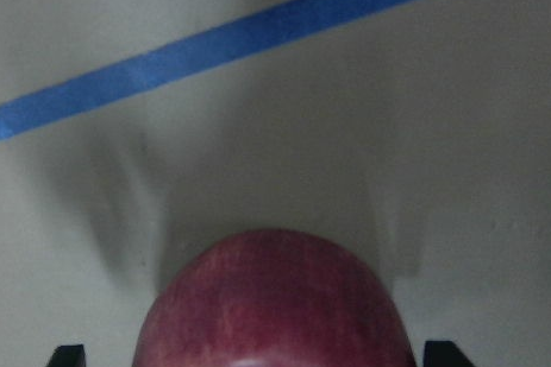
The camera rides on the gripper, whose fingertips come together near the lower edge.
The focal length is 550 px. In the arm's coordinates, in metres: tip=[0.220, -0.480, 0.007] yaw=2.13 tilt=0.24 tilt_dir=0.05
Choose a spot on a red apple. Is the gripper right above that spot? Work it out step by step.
Red apple: pixel (274, 340)
Going straight down, the gripper lands at: (252, 325)
Error right in the picture ≈ 0.006 m
Error up in the picture ≈ 0.025 m, ignoring height (the point only appears below the landing spot because of the viewpoint)
Picture right, in the arm's axes = (cos(yaw), sin(yaw)) = (cos(2.13), sin(2.13)) = (-0.531, 0.848)
Picture up, in the arm's axes = (-sin(yaw), cos(yaw)) = (-0.848, -0.531)
Move = error right × picture right + error up × picture up = 0.006 × (-0.531, 0.848) + 0.025 × (-0.848, -0.531) = (-0.024, -0.008) m
Goal = tip + move = (0.220, -0.480) + (-0.024, -0.008) = (0.196, -0.488) m
Length of the move = √((-0.024)² + (-0.008)²) = 0.025 m
Lined up (within 0.02 m)? 0.025 ≥ 0.02, so no
